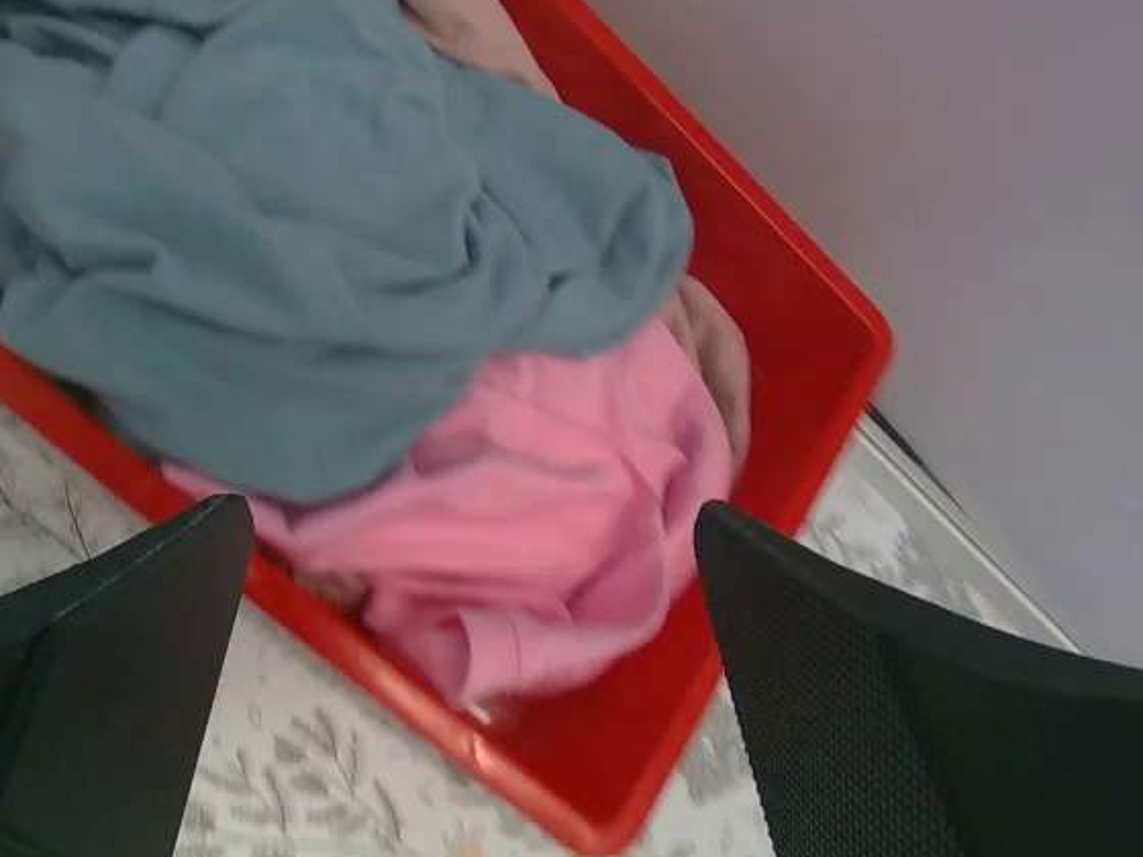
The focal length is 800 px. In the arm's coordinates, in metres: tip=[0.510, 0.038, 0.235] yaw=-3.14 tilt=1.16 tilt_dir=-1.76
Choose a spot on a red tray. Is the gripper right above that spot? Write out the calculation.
Red tray: at (582, 760)
Going straight down, the gripper lands at: (306, 564)
Error right in the image ≈ 0.123 m
Error up in the image ≈ -0.074 m
Image right, in the arm's axes = (cos(yaw), sin(yaw)) = (cos(-3.14), sin(-3.14)) = (-1.000, -0.002)
Image up, in the arm's axes = (-sin(yaw), cos(yaw)) = (0.002, -1.000)
Move = error right * image right + error up * image up = 0.123 * (-1.000, -0.002) + (-0.074) * (0.002, -1.000) = (-0.123, 0.074) m
New position = tip + move = (0.510, 0.038) + (-0.123, 0.074) = (0.387, 0.112) m
Length of the move = sqrt((-0.123)^2 + 0.074^2) = 0.144 m
Lined up (within 0.02 m)? 0.144 >= 0.02, so no
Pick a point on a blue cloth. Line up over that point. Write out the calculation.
Blue cloth: at (178, 154)
Going straight down, the gripper lands at: (306, 564)
Error right in the image ≈ -0.055 m
Error up in the image ≈ 0.120 m
Image right, in the arm's axes = (cos(yaw), sin(yaw)) = (cos(-3.14), sin(-3.14)) = (-1.000, -0.002)
Image up, in the arm's axes = (-sin(yaw), cos(yaw)) = (0.002, -1.000)
Move = error right * image right + error up * image up = -0.055 * (-1.000, -0.002) + 0.120 * (0.002, -1.000) = (0.055, -0.120) m
New position = tip + move = (0.510, 0.038) + (0.055, -0.120) = (0.565, -0.082) m
Length of the move = sqrt(0.055^2 + (-0.120)^2) = 0.132 m
Lined up before the move (within 0.02 m)? 0.132 >= 0.02, so no
